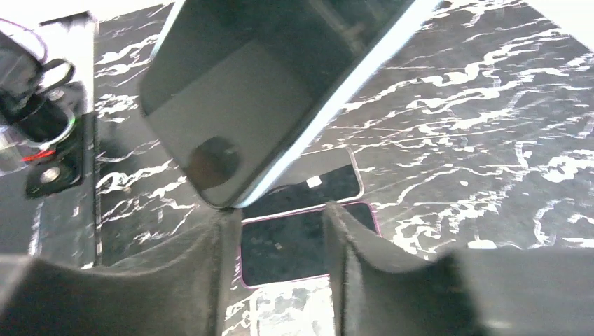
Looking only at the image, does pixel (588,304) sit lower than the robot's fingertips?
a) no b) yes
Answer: b
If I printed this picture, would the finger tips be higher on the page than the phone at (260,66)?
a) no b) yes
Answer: a
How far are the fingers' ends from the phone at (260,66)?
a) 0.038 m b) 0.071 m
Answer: b
